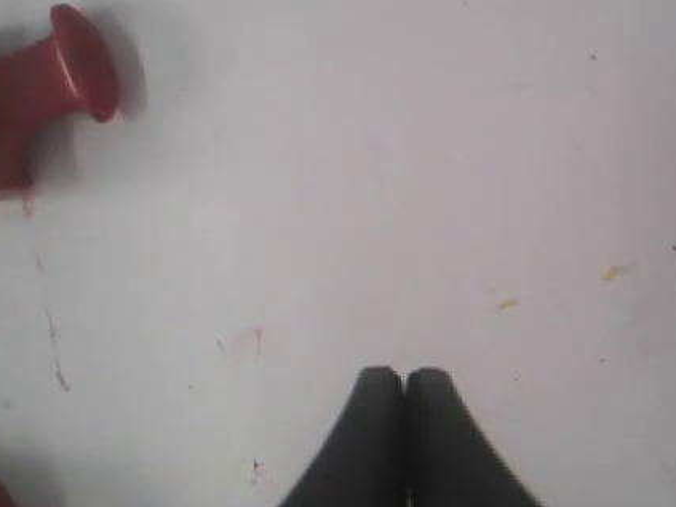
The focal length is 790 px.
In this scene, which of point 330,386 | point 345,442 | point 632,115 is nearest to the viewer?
point 345,442

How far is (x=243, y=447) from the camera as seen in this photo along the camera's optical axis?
0.202m

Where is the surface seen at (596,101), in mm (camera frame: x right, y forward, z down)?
(54, 160, -32)

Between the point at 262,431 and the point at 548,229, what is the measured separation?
87 millimetres

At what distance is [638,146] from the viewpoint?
15.9cm

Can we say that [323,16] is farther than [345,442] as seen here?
Yes

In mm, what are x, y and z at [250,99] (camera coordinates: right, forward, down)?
(-21, 187, -36)

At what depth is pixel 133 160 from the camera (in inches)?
7.89

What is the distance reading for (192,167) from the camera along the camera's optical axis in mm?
195

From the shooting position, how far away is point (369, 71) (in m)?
0.176

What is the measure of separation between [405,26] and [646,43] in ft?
0.167

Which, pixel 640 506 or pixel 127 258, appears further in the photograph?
pixel 127 258

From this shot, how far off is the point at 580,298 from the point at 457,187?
0.036 meters

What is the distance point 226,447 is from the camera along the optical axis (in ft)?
0.669

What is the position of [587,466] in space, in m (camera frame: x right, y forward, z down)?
(0.055, 0.173, 0.047)

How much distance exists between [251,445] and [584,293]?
9.1cm

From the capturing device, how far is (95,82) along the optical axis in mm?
194

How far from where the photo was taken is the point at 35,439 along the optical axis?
224mm

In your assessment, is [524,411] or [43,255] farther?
[43,255]

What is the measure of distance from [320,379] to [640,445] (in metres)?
0.074

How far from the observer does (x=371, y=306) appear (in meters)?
0.185

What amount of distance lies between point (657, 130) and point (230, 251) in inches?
4.01

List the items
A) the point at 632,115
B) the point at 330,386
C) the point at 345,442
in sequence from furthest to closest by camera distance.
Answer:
the point at 330,386
the point at 632,115
the point at 345,442
